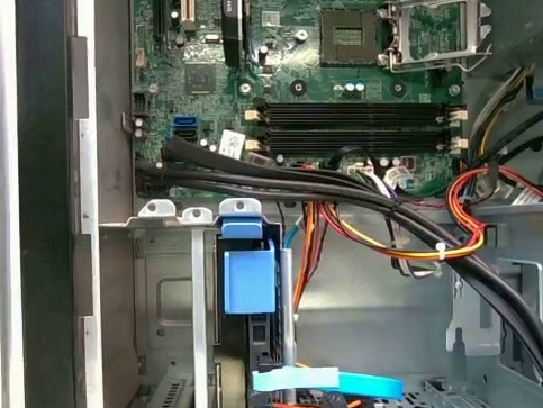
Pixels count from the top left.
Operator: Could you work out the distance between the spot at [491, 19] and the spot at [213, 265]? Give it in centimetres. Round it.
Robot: 26
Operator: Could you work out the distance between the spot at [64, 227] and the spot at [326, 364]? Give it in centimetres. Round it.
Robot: 24
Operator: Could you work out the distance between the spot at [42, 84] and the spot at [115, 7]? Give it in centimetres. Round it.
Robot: 16
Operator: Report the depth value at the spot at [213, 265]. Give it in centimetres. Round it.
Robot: 19
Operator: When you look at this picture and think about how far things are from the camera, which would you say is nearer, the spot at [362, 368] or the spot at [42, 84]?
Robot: spot at [42, 84]
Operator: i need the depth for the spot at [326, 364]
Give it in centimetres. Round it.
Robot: 34
